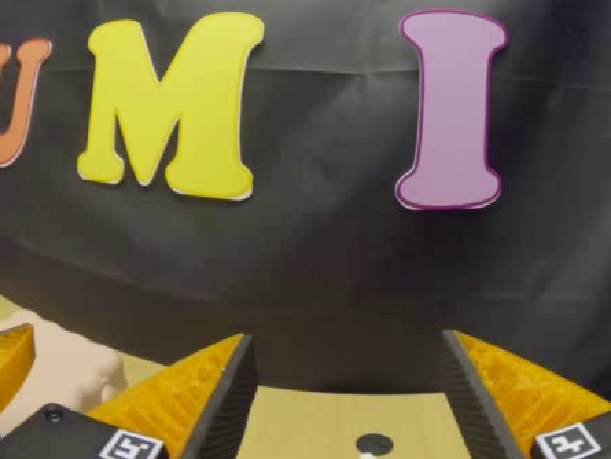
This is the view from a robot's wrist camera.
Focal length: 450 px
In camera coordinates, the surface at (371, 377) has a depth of 72.1 centimeters.
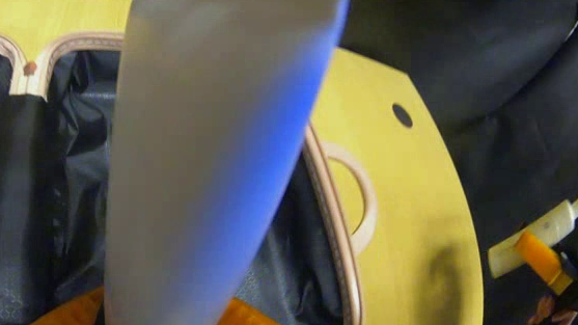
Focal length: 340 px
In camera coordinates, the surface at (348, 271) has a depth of 21.6 centimeters.
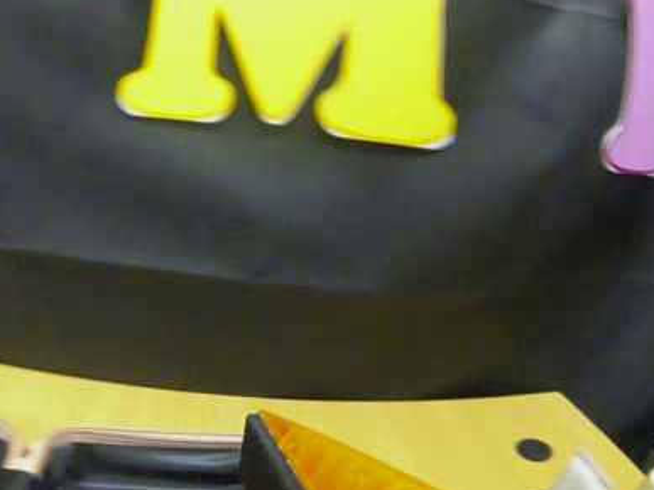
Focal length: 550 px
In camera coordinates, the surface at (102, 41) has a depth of 42.8 centimeters.
